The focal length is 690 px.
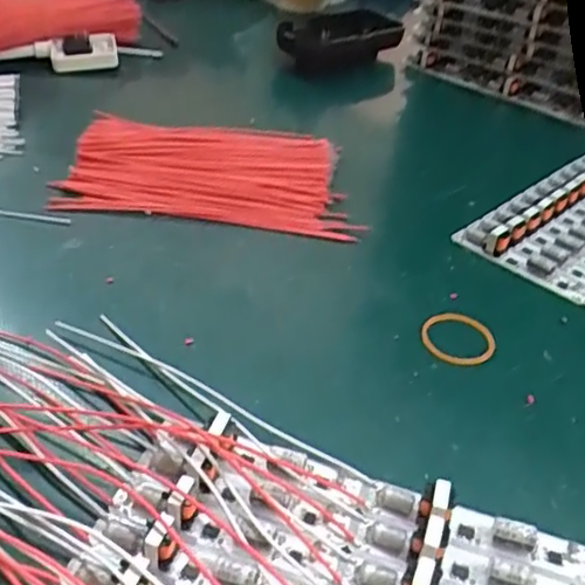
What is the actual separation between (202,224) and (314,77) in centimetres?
25.6

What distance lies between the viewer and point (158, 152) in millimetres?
402

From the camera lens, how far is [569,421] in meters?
0.267

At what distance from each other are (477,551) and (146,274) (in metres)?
0.192

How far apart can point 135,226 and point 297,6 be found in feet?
1.303

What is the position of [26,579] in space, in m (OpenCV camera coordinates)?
(-0.078, 0.084, 0.198)

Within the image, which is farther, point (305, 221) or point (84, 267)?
point (305, 221)

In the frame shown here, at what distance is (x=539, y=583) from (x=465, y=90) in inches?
17.38

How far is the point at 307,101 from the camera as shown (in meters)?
0.580

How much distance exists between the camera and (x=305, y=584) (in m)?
0.204

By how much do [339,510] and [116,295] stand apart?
0.151 m

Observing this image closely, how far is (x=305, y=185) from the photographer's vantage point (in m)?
0.390

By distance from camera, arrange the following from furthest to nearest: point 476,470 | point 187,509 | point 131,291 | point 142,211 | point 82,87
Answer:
1. point 82,87
2. point 142,211
3. point 131,291
4. point 476,470
5. point 187,509

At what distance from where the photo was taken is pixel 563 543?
221 mm

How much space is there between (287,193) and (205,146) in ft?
0.208

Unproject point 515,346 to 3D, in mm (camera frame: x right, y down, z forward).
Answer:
(97, 24, 299)

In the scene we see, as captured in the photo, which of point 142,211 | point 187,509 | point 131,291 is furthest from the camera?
point 142,211

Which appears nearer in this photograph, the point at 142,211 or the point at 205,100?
the point at 142,211

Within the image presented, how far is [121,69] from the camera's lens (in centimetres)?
51.9

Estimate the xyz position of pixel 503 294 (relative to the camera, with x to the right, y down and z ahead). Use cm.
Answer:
(10.3, 0.1, 33.6)

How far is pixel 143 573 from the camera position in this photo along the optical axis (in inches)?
7.41

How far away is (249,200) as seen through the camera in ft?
1.257
